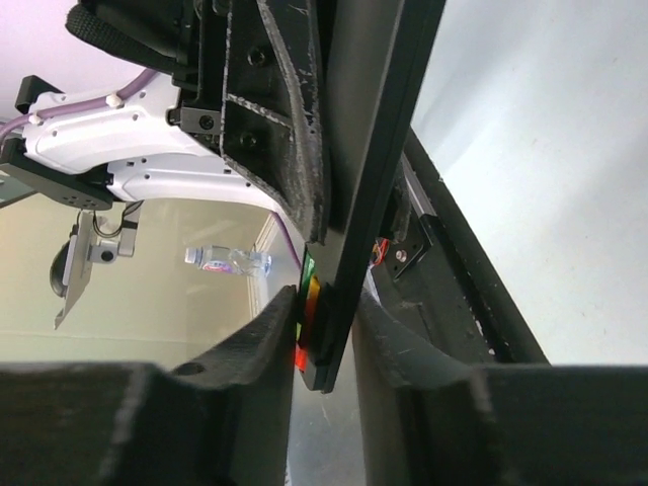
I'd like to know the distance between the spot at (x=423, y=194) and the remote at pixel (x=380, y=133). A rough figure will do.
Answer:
About 408 mm
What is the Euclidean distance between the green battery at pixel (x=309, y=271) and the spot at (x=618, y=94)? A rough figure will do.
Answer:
About 297 mm
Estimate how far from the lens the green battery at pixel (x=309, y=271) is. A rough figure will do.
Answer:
About 134 mm
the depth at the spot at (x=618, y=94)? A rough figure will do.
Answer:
About 290 mm
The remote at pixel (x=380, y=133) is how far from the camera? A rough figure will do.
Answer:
About 85 mm
